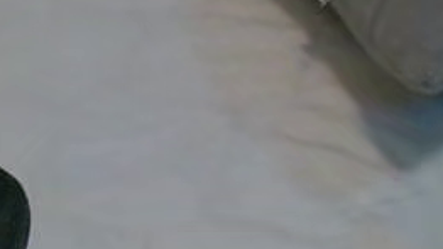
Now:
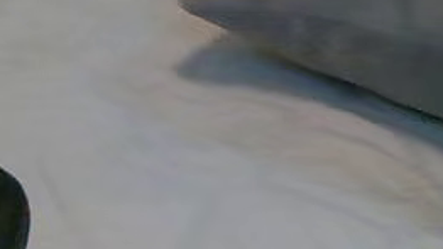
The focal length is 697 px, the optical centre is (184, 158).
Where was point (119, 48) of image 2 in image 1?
[23, 53]
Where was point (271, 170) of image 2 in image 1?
[216, 191]
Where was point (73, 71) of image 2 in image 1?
out of view
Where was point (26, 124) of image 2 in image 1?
out of view
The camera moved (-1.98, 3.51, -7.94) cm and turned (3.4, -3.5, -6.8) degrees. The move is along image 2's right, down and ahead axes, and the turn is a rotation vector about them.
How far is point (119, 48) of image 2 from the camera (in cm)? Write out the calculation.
Same point in image 1: (23, 53)
Lens distortion: small
Without the rotation = (23, 53) rotated by (-3.4, 3.5, 6.8) degrees = (79, 80)
Parallax in x = 79 - 119 = -40 px
Pixels from centre = 79 - 184 = -105 px
Depth = (focal length × move right - pixels from centre × move ahead) / parallax = (697 × (-1.98) - (-105) × (-7.94)) / (-40) = (-1380.06 - 833.7) / (-40) = -2213.76 / (-40) = 55.3 cm
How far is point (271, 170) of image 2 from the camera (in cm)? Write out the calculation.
Same point in image 1: (216, 191)
Lens distortion: small
Without the rotation = (216, 191) rotated by (-3.4, 3.5, 6.8) degrees = (252, 239)
Parallax in y = 239 - 170 = 69 px
Pixels from centre = 239 - 158 = 81 px
Depth = (focal length × move down - pixels from centre × move ahead) / parallax = (697 × 3.51 - 81 × (-7.94)) / 69 = (2446.47 - (-643.14)) / 69 = 3089.61 / 69 = 44.8 cm
